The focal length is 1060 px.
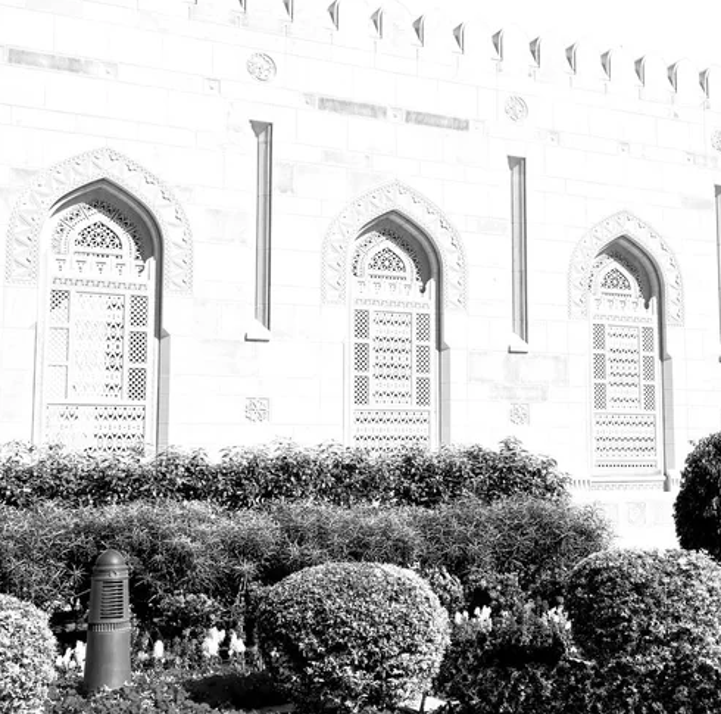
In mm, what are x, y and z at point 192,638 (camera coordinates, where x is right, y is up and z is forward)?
(-1271, -2119, 8055)

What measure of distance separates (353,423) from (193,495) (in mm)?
2560

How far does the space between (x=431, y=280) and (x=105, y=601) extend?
8018 mm

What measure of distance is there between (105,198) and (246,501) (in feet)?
12.7

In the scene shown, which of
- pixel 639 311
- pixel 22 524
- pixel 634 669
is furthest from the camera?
pixel 639 311

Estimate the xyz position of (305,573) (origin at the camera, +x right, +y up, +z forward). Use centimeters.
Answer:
(-33, -130, 641)

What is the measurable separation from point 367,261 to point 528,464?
3.28 metres

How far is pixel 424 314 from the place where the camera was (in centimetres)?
1386

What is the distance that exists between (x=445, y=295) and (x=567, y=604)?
278 inches

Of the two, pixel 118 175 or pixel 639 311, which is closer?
pixel 118 175

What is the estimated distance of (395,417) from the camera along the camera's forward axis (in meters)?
13.5

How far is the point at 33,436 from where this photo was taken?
1146 centimetres

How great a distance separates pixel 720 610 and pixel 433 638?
204 centimetres

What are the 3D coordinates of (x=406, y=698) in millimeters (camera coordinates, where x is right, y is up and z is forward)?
(265, -1957, 6155)

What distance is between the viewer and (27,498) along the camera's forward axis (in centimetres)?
1053

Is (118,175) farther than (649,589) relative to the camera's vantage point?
Yes

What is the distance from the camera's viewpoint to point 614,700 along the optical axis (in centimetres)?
644

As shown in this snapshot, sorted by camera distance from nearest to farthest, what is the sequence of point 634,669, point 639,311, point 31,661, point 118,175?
1. point 31,661
2. point 634,669
3. point 118,175
4. point 639,311

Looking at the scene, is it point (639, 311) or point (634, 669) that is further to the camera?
point (639, 311)

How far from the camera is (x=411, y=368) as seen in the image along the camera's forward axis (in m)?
13.7

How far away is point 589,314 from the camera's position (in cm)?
1483

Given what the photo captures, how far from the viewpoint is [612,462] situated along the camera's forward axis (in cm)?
1491

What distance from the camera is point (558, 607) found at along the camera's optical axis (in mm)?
9145
